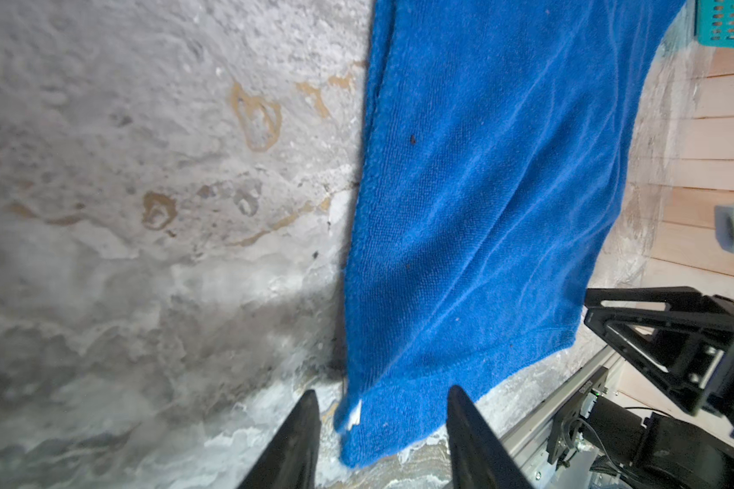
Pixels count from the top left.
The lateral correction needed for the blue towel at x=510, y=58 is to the right.
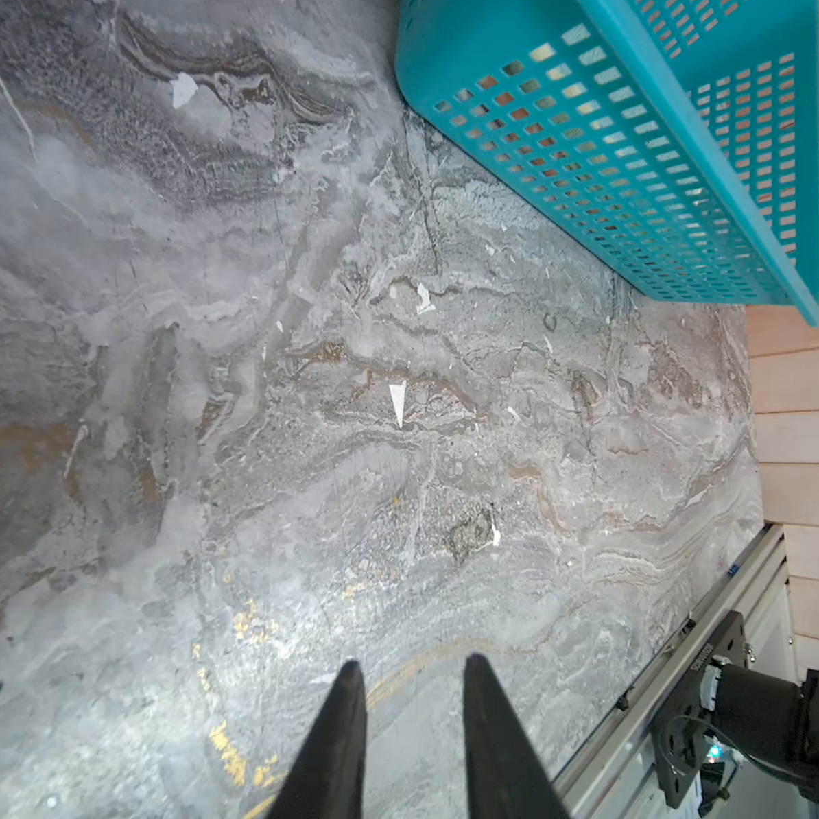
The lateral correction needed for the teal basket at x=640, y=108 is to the right.
